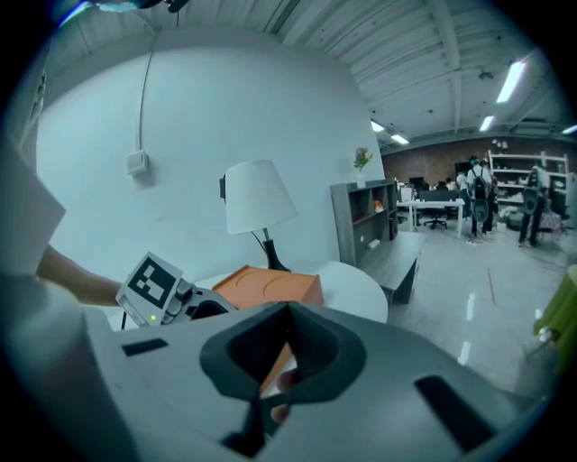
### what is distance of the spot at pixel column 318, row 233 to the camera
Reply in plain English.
That's 862 mm.

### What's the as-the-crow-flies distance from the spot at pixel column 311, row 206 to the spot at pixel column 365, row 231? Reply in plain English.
~638 mm

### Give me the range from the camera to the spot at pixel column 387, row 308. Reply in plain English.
Somewhere near 224 mm.

